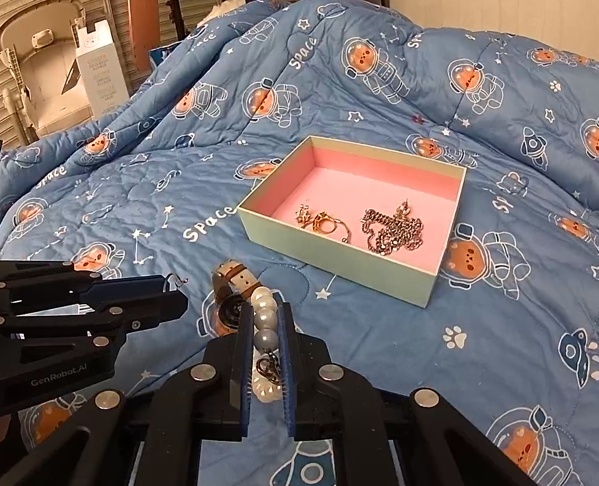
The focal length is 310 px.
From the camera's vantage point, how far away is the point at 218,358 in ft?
0.279

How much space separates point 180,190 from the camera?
0.412m

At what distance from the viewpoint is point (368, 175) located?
0.378 metres

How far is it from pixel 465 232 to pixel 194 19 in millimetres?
1997

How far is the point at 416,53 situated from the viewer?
45.7 cm

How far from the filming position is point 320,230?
0.334 m

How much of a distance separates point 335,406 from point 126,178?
20.18 inches

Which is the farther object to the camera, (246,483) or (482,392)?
(482,392)

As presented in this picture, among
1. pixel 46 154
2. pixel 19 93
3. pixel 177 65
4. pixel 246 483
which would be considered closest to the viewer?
pixel 246 483

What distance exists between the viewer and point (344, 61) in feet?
1.559

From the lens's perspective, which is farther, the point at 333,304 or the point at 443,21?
the point at 443,21

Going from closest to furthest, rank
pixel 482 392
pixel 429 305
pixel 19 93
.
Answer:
1. pixel 482 392
2. pixel 429 305
3. pixel 19 93

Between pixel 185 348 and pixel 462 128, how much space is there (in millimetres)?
501

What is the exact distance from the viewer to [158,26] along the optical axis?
93.7 cm

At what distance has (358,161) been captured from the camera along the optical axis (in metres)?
0.372

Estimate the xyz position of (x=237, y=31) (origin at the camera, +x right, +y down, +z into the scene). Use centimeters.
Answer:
(-12.0, -45.5, 55.0)

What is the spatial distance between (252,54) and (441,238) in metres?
0.431

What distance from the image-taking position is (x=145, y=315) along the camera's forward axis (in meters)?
0.146

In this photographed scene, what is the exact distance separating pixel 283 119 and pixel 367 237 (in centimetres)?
29.6

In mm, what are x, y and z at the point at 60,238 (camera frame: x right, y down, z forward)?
(-338, -4, 349)

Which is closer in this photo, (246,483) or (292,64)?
(246,483)

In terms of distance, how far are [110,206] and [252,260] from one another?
0.866 ft

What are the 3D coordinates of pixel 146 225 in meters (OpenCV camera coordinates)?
(-0.194, -0.022, 0.365)
